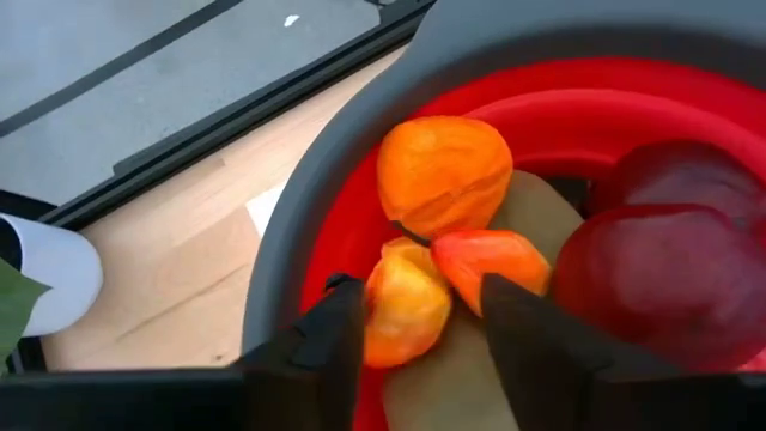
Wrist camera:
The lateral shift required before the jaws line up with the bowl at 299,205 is 4 cm to the left.
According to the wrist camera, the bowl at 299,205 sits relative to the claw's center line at 2 cm up.
